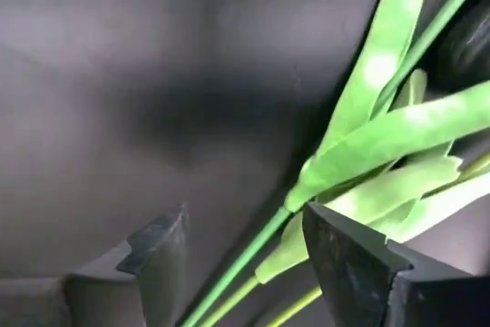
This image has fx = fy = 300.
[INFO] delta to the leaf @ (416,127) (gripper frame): right by 0.055 m, up by 0.033 m, forward by 0.002 m
